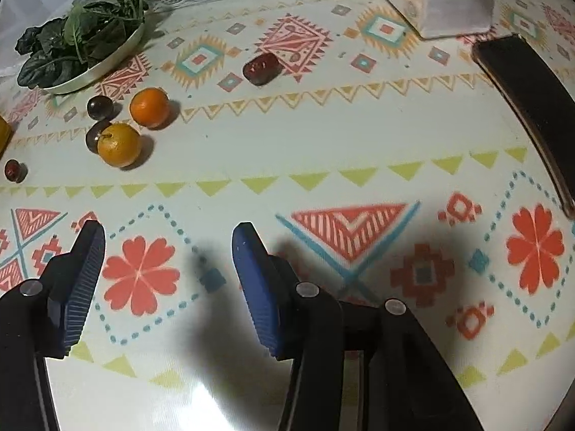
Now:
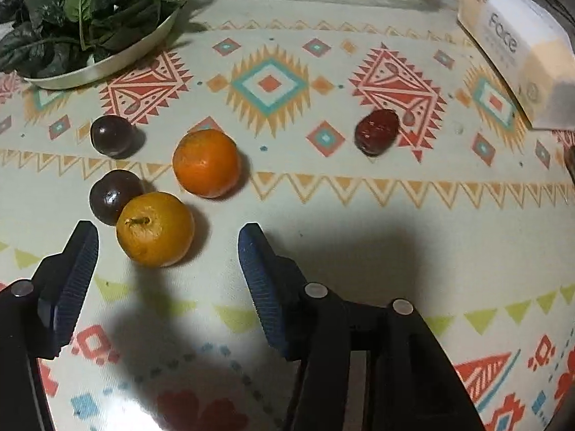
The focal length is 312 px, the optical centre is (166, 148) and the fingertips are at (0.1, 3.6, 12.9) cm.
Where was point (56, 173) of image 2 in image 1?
[69, 139]
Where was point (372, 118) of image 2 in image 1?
[253, 61]
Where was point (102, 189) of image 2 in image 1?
[93, 134]
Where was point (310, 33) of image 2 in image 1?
[233, 20]
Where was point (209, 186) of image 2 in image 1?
[148, 117]
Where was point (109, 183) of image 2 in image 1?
[95, 128]
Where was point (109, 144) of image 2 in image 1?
[98, 111]
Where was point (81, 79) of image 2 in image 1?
[82, 83]
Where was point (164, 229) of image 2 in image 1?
[121, 139]
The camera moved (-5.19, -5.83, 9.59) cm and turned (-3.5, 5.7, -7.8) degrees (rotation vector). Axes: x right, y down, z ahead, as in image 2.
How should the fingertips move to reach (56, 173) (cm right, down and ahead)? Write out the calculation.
In image 1: (69, 139)
Lens distortion: small
Without the rotation = (69, 139) rotated by (3.5, -5.7, 7.8) degrees = (37, 103)
Parallax in y = 103 - 173 = -70 px
Pixels from centre = 103 - 148 = -45 px
Depth = (focal length · move down - pixels from centre · move ahead) / parallax = (312 · (-5.83) - (-45) · 9.59) / (-70) = (-1818.96 - (-431.55)) / (-70) = -1387.41 / (-70) = 19.8 cm
Right of the camera ≈ -7.4 cm
Down from the camera ≈ 1.7 cm
Offset = (right, down, depth) - fingertips = (-7.4, 1.7, 19.8) - (0.1, 3.6, 12.9) = (-7.5, -1.9, 6.9) cm
Between the fingers? no
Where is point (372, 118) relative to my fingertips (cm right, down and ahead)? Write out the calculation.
In image 1: (253, 61)
Lens distortion: too large to triangulate
Depth by eye ≈ 13.5 cm
Right of the camera ≈ 10.6 cm
Down from the camera ≈ -1.5 cm
Offset = (right, down, depth) - fingertips = (10.6, -1.5, 13.5) - (0.1, 3.6, 12.9) = (10.5, -5.1, 0.6) cm
Between the fingers? no
